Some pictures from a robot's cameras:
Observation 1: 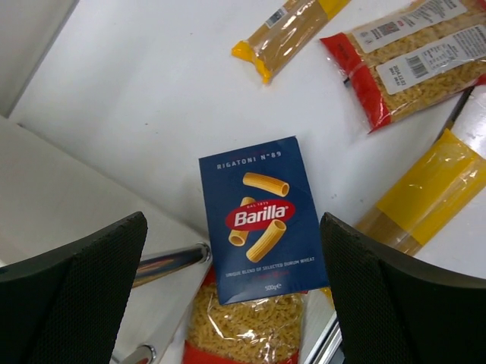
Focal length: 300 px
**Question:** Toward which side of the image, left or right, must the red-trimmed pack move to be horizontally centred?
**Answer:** Left

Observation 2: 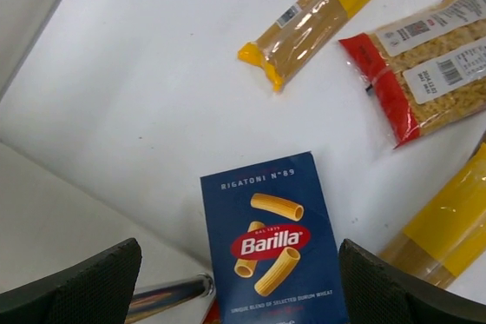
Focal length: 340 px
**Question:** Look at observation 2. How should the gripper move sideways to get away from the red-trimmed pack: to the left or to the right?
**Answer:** Left

